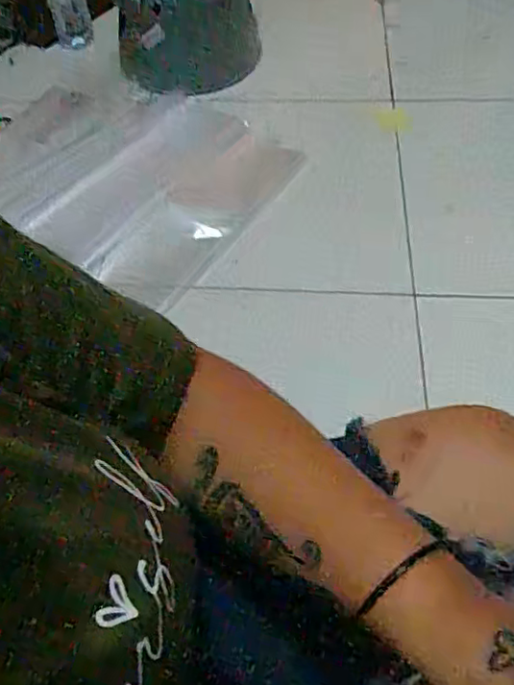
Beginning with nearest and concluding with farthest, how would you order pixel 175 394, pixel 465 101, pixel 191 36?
1. pixel 175 394
2. pixel 191 36
3. pixel 465 101

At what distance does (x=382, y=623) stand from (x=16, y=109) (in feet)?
3.474

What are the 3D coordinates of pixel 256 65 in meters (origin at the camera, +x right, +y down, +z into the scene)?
(-0.002, -0.395, 0.844)

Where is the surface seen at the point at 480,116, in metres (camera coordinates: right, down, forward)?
(0.355, -0.359, 0.958)

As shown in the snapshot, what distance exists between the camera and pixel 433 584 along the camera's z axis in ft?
0.816

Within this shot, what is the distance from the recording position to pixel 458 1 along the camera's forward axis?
2.760ft

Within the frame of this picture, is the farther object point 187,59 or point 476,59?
point 476,59

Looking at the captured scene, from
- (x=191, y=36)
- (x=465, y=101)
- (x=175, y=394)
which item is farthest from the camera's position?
(x=465, y=101)

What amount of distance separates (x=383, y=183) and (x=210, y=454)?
70.2 centimetres

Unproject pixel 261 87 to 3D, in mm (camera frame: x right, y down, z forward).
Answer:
(7, -370, 860)

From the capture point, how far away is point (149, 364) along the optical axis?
0.985ft

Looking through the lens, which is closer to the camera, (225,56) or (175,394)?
(175,394)

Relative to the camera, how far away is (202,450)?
1.001ft

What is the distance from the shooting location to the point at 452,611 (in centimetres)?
24.2

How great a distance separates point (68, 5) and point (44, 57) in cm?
9.6

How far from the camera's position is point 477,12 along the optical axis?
872 mm

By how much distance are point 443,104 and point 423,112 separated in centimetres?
3.3

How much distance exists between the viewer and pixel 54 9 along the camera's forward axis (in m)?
0.981

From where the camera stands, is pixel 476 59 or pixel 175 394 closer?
pixel 175 394

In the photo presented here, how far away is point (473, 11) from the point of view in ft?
2.838

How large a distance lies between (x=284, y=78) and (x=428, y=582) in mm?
773

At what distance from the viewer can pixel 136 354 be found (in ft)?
0.976

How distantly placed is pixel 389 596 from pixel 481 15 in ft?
2.967
